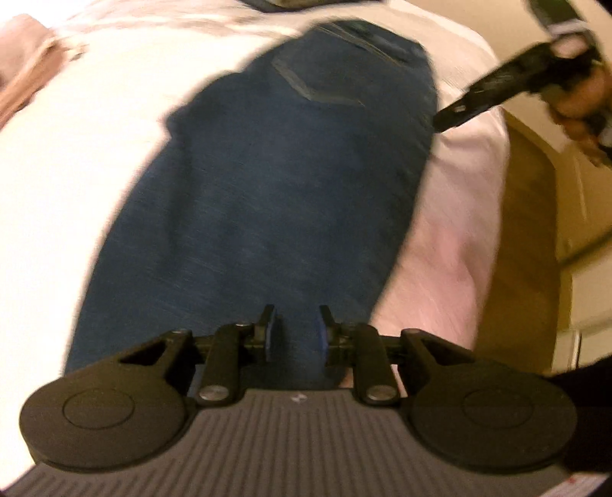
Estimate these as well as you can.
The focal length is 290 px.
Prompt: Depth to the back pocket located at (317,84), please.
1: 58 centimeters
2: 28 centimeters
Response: 2

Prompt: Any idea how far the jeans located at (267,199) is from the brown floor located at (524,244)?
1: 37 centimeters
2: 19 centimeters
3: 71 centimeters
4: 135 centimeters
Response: 4

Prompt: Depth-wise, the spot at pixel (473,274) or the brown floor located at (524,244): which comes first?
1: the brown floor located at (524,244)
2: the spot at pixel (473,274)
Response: 2

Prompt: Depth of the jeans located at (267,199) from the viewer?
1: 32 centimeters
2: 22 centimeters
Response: 2

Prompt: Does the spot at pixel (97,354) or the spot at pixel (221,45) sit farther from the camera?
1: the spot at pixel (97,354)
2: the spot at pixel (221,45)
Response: 2

